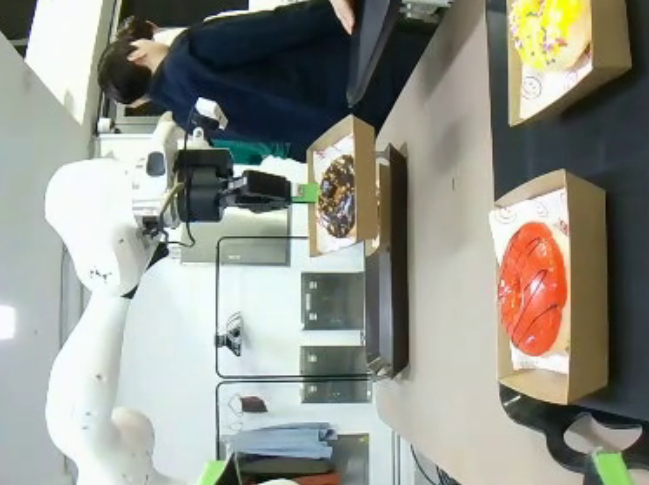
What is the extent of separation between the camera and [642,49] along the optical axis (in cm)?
31.9

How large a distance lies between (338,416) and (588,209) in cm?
406.5

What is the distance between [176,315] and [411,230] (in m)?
3.577

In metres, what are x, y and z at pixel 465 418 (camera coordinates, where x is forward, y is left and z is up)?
(0.657, -0.152, -0.191)

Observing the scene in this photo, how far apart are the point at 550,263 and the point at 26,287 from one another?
11.293ft

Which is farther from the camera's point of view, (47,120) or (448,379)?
(47,120)

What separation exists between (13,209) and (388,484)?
3003 millimetres

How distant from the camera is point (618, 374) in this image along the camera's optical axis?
0.342 metres

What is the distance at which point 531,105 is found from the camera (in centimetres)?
42.4

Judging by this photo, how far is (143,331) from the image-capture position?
13.907 feet

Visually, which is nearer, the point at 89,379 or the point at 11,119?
the point at 89,379

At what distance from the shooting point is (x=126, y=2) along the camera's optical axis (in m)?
4.128

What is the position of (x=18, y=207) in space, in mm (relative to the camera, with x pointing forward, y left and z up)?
(3189, 1678, 213)

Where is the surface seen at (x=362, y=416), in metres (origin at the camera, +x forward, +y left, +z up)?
(4.244, -0.252, -1.199)

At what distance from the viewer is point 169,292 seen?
4306 mm

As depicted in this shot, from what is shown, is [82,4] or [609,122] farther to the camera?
[82,4]

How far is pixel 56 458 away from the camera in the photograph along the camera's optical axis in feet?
11.544

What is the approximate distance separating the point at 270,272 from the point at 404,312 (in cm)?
346.4

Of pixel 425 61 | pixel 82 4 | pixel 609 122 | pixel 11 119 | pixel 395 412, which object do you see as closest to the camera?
pixel 609 122

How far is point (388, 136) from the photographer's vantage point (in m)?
1.160

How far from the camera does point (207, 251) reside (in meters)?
4.382

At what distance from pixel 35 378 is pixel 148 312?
1.067 metres

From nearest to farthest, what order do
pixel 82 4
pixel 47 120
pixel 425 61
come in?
1. pixel 425 61
2. pixel 47 120
3. pixel 82 4
